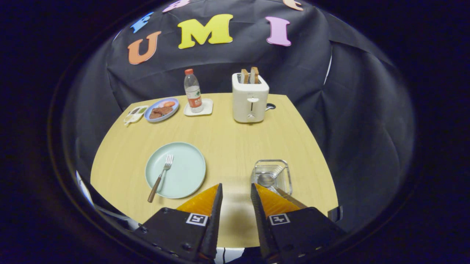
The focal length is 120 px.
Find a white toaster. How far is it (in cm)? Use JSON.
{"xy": [250, 94], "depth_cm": 35.9}
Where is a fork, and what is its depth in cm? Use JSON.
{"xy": [169, 162], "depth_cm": 32.2}
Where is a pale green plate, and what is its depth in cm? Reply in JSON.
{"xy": [181, 180], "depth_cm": 28.4}
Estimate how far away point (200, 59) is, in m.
0.56
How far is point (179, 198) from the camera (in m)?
0.24
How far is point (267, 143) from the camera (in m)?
0.40
